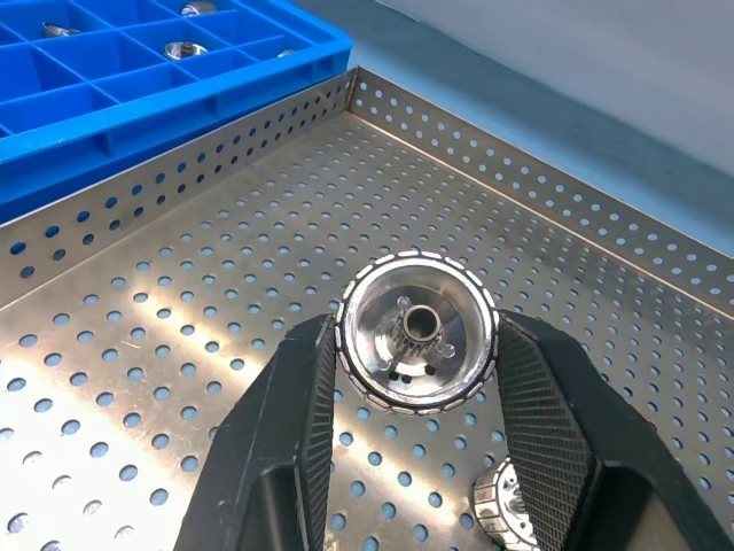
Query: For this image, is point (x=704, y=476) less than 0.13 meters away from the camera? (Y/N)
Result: N.
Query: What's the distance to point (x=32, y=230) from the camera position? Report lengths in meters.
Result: Estimated at 0.197 meters.
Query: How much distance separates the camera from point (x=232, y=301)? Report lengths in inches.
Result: Estimated at 9.6 inches.
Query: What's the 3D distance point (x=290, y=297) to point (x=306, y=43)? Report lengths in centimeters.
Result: My estimate is 27.1 centimeters.
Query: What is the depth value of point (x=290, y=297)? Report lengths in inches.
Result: The depth is 10.1 inches.
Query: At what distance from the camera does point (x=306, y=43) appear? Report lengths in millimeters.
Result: Estimated at 408 millimeters.
